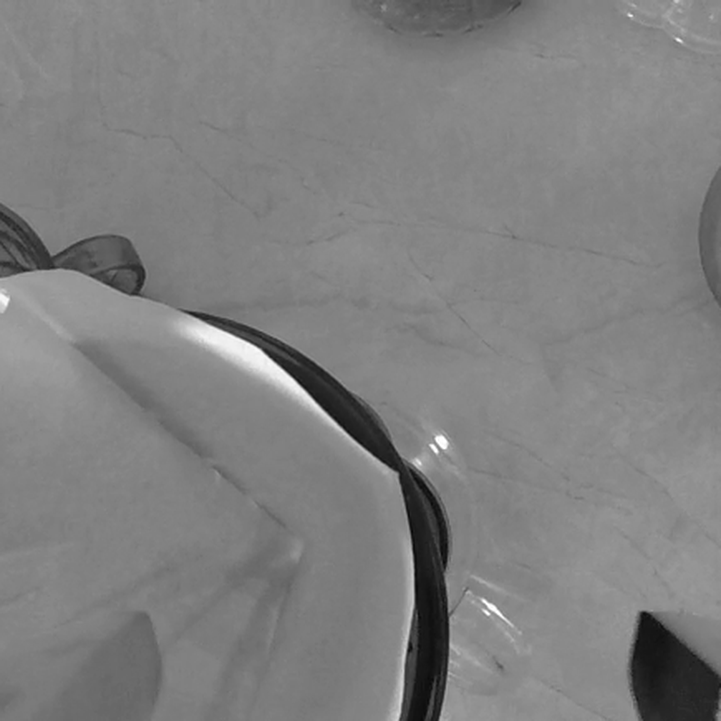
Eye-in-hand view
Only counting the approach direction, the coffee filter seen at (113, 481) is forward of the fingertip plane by 3.4 cm.
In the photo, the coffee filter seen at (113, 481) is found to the left of the gripper.
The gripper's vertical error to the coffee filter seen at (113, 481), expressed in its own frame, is 0.5 cm up.
